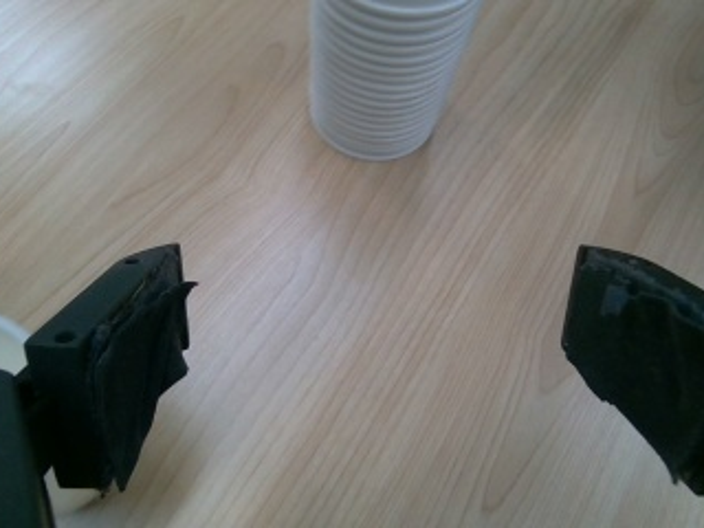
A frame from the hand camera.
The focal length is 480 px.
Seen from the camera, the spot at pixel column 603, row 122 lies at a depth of 0.284 m.
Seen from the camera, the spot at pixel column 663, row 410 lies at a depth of 0.079 m.
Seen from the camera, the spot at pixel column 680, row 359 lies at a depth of 0.074 m.
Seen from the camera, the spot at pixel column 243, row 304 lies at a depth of 0.223 m.
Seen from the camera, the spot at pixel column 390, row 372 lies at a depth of 0.216 m.
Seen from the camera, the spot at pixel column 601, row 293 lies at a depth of 0.090 m.
